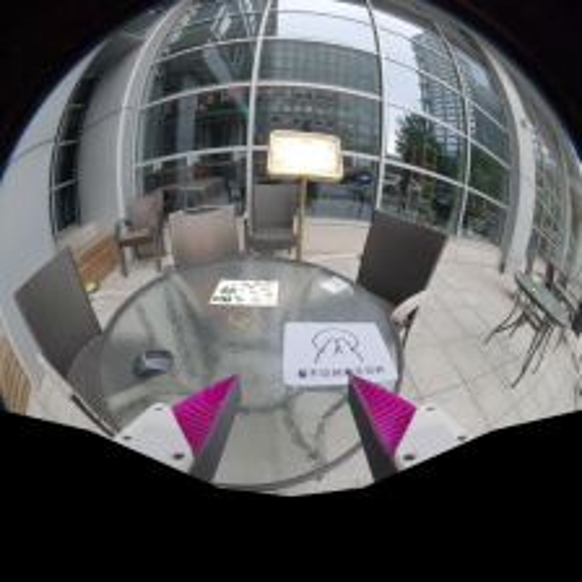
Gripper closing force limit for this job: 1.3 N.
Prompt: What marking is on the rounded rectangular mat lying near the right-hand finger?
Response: It has a simple black line drawing with a row of dark characters beneath it.

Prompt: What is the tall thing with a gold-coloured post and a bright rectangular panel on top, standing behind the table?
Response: It is a sign stand with a framed display panel.

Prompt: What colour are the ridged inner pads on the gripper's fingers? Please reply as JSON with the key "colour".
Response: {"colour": "magenta"}

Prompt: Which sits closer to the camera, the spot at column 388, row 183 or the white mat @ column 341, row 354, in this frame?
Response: the white mat @ column 341, row 354

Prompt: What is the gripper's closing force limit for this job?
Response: 1.3 N

